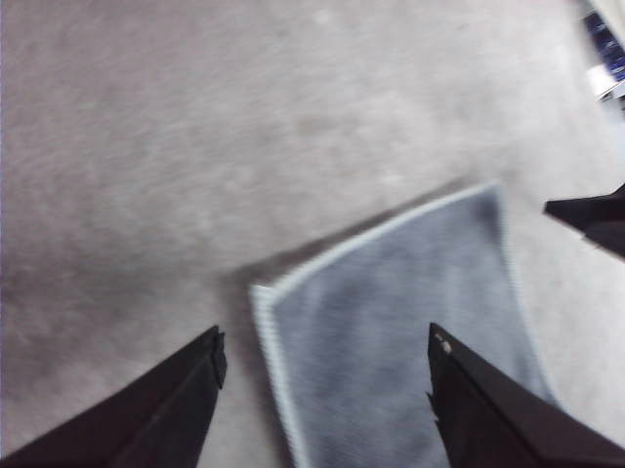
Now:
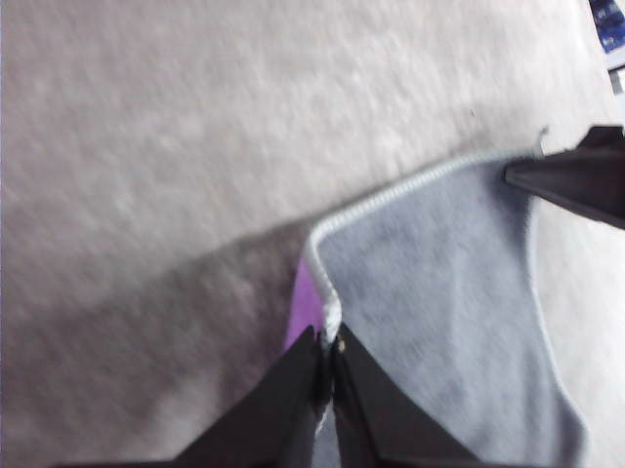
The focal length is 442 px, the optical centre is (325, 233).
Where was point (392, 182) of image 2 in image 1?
[393, 212]
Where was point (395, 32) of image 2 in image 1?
[395, 94]
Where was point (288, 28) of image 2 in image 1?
[311, 100]
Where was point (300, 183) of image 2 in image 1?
[321, 213]
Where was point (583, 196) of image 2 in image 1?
moved
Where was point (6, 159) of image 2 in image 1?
[134, 200]
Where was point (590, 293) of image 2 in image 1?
[583, 310]
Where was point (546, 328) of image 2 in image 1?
[537, 337]
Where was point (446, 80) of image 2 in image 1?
[439, 128]
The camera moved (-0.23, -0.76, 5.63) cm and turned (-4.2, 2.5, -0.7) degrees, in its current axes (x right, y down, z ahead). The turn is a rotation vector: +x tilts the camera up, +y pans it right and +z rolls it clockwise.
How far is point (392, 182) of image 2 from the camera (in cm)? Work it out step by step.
Same point in image 1: (393, 212)
Lens distortion: small
Without the rotation = (393, 212) rotated by (4.2, -2.5, 0.7) degrees = (374, 180)
Disparity in x = 374 - 392 = -18 px
Pixels from centre = 374 - 325 = 49 px
Depth = (focal length × move right - pixels from centre × move ahead) / disparity = (442 × (-0.23) - 49 × 5.63) / (-18) = (-101.66 - 275.87) / (-18) = -377.53 / (-18) = 21.0 cm
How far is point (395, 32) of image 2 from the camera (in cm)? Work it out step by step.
Same point in image 1: (395, 94)
Lens distortion: small
Without the rotation = (395, 94) rotated by (4.2, -2.5, 0.7) degrees = (379, 59)
Disparity in y = 59 - 32 = 27 px
Pixels from centre = 59 - 233 = -174 px
Depth = (focal length × move down - pixels from centre × move ahead) / disparity = (442 × (-0.76) - (-174) × 5.63) / 27 = (-335.92 - (-979.62)) / 27 = 643.7 / 27 = 23.8 cm
